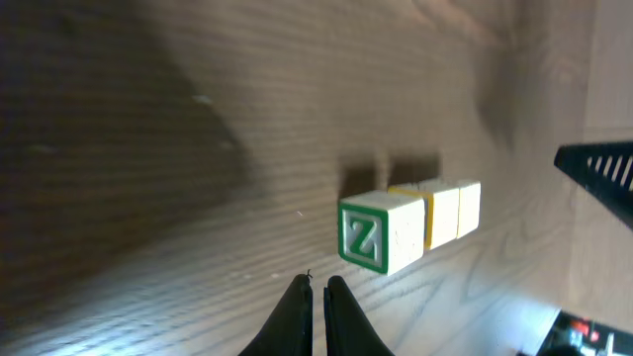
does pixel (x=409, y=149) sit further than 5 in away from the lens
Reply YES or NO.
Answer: YES
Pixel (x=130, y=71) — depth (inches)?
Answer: 3.6 in
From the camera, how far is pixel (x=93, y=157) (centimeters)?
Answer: 8.7 cm
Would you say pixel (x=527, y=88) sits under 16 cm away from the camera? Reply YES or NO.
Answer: NO
